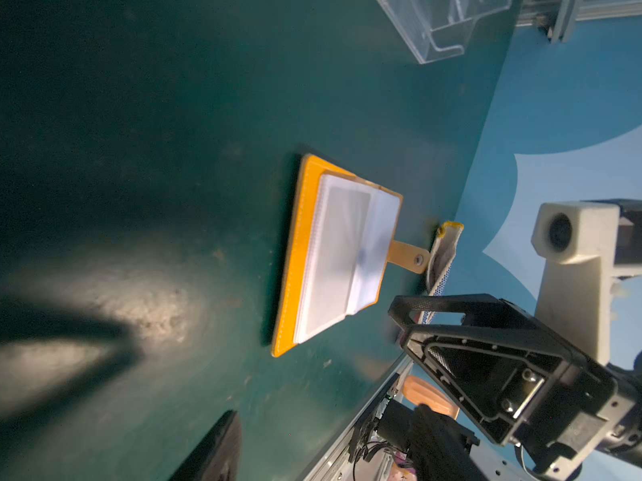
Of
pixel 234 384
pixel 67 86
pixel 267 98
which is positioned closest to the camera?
pixel 67 86

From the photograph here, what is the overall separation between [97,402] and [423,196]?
34.7 cm

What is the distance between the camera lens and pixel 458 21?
8.41 inches

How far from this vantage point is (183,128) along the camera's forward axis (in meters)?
0.09

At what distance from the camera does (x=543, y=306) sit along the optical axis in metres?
0.17

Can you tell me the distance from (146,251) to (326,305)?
0.12 metres

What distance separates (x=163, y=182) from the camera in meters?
0.09

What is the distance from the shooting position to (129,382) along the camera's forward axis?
0.09m

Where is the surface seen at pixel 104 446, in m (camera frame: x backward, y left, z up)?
(-0.087, 0.075, -0.066)

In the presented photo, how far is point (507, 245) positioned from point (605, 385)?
1.930 ft

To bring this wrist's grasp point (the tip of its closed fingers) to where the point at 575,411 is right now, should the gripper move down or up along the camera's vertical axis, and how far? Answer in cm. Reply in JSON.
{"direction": "down", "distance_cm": 1.8}

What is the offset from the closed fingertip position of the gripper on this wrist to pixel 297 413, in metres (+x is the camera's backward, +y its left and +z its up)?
(-0.114, 0.019, -0.068)

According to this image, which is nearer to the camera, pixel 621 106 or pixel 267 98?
pixel 267 98

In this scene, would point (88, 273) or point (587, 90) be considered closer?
point (88, 273)

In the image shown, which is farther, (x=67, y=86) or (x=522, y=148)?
(x=522, y=148)

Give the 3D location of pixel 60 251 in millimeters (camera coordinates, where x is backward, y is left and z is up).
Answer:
(-69, 66, -3)

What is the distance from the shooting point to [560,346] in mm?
137

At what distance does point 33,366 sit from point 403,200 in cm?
28.2

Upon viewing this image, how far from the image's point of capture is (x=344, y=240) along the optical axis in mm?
178

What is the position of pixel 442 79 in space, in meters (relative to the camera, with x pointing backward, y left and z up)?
(-0.289, -0.124, 0.151)

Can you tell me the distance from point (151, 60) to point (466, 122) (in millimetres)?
482

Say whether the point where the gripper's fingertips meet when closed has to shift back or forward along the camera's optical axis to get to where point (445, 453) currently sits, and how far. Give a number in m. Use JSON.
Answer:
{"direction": "back", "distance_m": 0.024}

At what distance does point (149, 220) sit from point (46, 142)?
0.03m

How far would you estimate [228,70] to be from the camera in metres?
0.10

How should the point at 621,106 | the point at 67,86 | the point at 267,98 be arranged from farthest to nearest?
the point at 621,106 > the point at 267,98 > the point at 67,86

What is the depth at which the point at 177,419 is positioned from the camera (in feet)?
0.36

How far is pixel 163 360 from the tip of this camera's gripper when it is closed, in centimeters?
6.3
